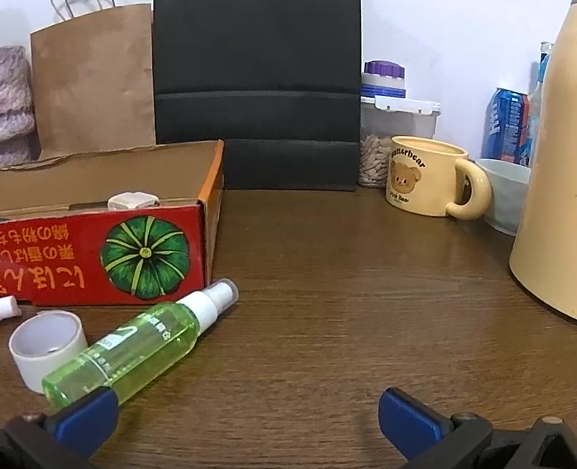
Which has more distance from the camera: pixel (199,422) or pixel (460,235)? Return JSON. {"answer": "pixel (460,235)"}
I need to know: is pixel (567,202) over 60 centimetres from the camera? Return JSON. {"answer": false}
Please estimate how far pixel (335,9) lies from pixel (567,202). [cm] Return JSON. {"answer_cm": 33.5}
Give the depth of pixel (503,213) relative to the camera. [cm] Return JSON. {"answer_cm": 40.0}
